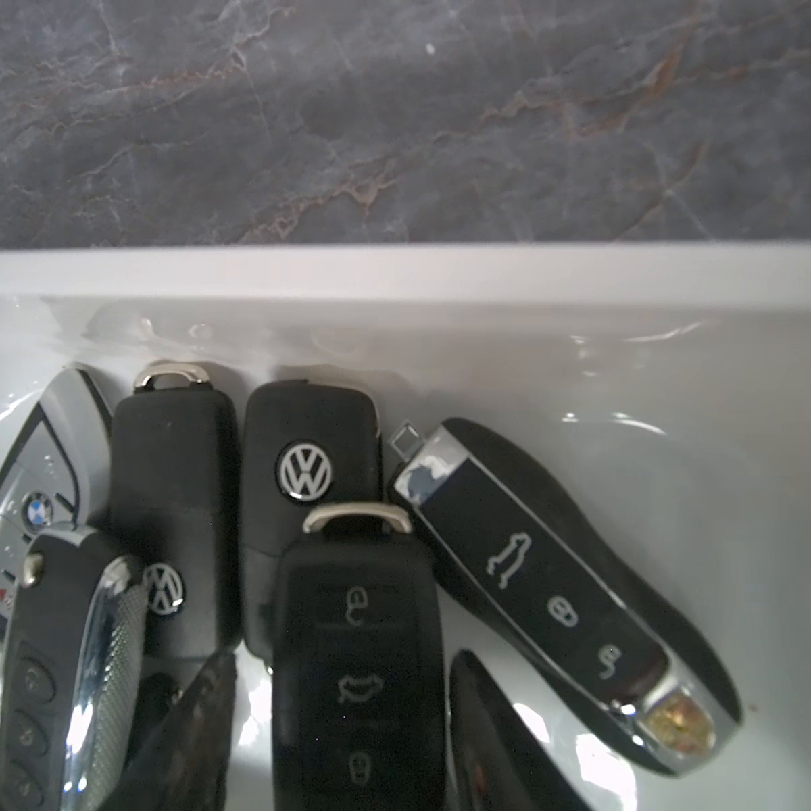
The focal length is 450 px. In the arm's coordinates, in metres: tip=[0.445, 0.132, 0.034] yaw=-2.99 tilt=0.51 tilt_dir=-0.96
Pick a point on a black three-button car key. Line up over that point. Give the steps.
Black three-button car key: pixel (357, 632)
Where the gripper would land: (346, 663)
Error right in the image ≈ 0.005 m
Error up in the image ≈ 0.011 m
Image right, in the arm's axes = (cos(yaw), sin(yaw)) = (cos(-2.99), sin(-2.99)) = (-0.989, -0.151)
Image up, in the arm's axes = (-sin(yaw), cos(yaw)) = (0.151, -0.989)
Move = error right × image right + error up × image up = 0.005 × (-0.989, -0.151) + 0.011 × (0.151, -0.989) = (-0.003, -0.012) m
Goal = tip + move = (0.445, 0.132) + (-0.003, -0.012) = (0.442, 0.120) m
Length of the move = √((-0.003)² + (-0.012)²) = 0.012 m
Lined up before the move (within 0.02 m)? 0.012 < 0.02, so yes
